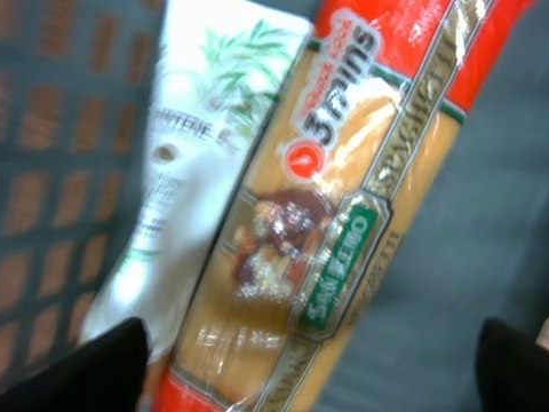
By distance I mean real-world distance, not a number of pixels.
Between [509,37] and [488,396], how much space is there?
173 millimetres

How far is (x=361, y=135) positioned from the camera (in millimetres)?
163

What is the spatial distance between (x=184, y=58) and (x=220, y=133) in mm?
40

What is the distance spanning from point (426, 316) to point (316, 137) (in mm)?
118

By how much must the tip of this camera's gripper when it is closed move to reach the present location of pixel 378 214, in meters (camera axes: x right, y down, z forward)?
(0.041, -0.030, 0.075)

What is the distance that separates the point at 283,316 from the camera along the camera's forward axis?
0.184 meters

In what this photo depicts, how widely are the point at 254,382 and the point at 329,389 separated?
0.052 meters

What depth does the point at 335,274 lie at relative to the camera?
17.7 cm

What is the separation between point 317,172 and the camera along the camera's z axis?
16.8 cm

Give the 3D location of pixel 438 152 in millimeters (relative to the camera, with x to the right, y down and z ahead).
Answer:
(77, -25, 168)

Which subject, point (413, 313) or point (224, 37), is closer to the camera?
point (224, 37)

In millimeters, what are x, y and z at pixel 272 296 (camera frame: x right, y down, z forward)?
(0, 45, 183)

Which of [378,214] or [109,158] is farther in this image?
[109,158]

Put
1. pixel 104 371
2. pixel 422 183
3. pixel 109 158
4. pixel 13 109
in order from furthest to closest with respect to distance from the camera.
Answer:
pixel 109 158, pixel 422 183, pixel 13 109, pixel 104 371

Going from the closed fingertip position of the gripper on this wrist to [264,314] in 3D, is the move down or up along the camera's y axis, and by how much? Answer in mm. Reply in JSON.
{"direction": "down", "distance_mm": 20}

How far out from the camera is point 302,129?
0.552 ft

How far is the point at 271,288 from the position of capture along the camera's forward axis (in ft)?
0.598

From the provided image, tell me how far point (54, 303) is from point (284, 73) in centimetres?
16.0

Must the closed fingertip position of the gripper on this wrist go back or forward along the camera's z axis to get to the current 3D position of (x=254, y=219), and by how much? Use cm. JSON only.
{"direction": "forward", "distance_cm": 8.4}

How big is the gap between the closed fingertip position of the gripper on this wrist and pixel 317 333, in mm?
97

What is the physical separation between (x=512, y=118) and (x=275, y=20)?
128 millimetres

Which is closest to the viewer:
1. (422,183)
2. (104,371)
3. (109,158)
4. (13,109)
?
(104,371)

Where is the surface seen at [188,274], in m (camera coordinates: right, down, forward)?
(-0.043, 0.035, 0.194)

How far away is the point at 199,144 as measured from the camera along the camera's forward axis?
0.575 ft

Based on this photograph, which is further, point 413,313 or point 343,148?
point 413,313

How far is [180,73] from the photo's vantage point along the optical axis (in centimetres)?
18.0

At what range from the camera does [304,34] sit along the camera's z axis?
0.568 feet
